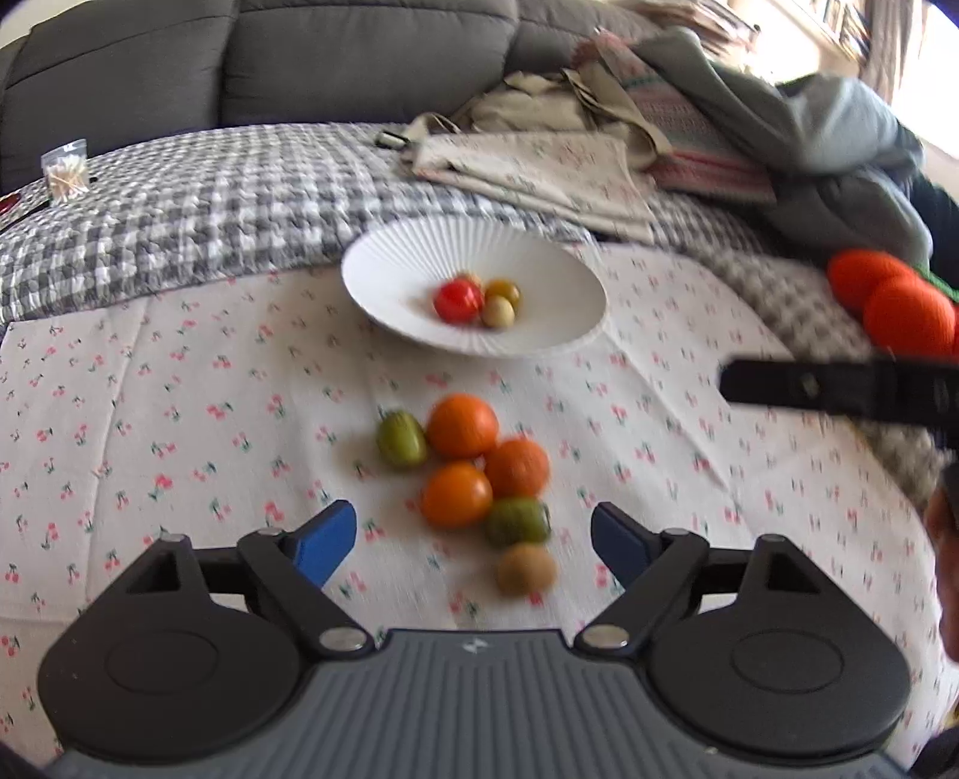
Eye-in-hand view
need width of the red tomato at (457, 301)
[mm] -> 35 mm
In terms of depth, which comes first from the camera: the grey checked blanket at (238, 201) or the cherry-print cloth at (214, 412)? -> the cherry-print cloth
